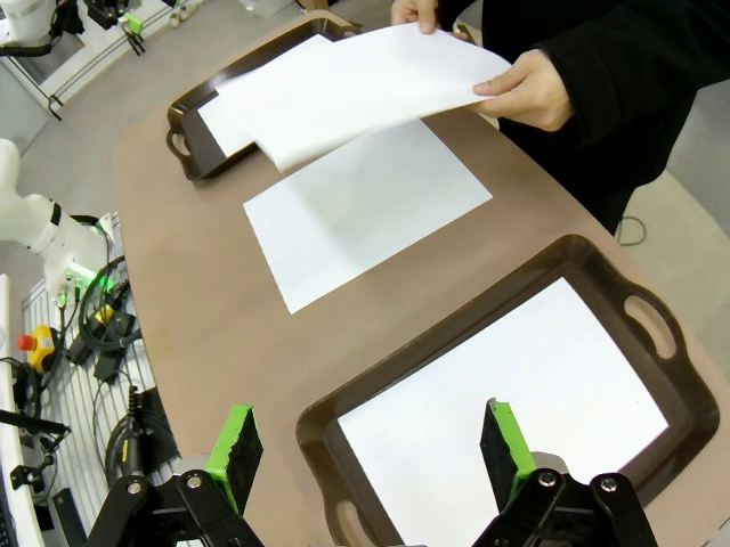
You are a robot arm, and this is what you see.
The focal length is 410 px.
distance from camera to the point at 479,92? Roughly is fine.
Around 361 mm
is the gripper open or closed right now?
it's open
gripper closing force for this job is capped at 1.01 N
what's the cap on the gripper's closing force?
1.01 N
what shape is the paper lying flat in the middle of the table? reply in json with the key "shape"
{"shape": "rectangle"}
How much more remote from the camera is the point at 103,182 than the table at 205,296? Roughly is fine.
Around 1743 mm
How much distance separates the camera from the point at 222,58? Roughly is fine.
Around 2522 mm
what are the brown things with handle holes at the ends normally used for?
carrying or serving things
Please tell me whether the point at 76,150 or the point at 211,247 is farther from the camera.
The point at 76,150
